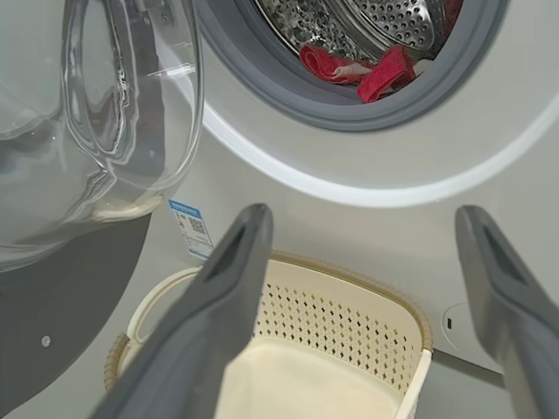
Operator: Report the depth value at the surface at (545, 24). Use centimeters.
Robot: 30.3 cm
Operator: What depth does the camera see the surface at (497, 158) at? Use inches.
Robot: 14.6 in
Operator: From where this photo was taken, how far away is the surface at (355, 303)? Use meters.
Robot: 0.524 m
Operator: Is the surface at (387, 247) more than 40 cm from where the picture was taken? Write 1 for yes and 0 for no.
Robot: 1
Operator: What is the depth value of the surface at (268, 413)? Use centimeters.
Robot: 55.7 cm
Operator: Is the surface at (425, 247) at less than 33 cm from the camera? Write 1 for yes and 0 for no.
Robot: 0
